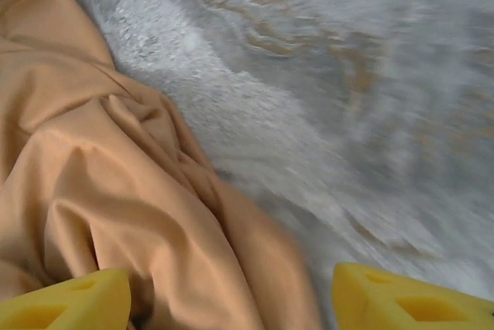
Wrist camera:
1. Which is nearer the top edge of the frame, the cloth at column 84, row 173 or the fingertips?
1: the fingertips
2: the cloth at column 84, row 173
2
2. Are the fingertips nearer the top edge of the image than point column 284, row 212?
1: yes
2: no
2
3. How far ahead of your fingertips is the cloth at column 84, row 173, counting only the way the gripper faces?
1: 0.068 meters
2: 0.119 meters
1
